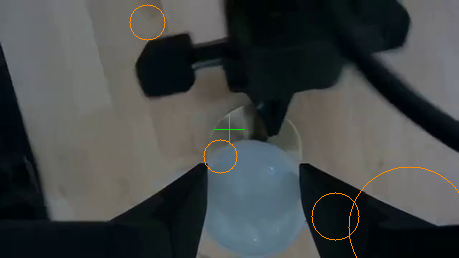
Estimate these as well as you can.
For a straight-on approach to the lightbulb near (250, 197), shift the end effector 0.001 metres to the left and 0.012 metres down.
